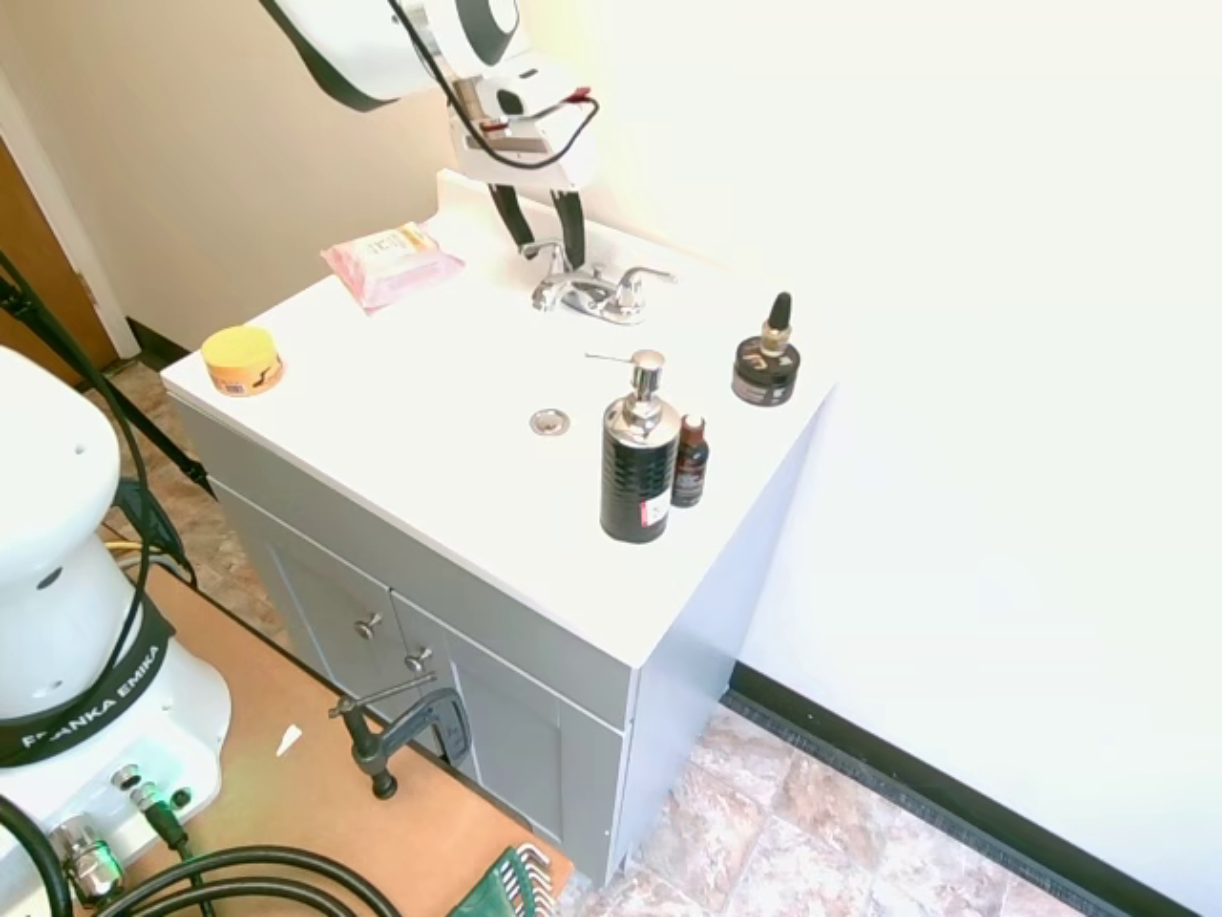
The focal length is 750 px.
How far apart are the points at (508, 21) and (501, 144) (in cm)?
15.6
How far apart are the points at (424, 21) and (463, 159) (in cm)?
24.5
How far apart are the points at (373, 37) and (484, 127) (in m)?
0.16
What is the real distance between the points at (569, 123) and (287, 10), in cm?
25.5
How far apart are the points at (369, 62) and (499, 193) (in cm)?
24.0
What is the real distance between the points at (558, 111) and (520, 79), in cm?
4.5
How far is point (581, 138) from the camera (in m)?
0.73
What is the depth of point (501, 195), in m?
0.85
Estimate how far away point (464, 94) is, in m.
0.73
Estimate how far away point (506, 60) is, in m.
0.71
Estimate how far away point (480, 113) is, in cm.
73.8
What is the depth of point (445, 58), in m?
0.63
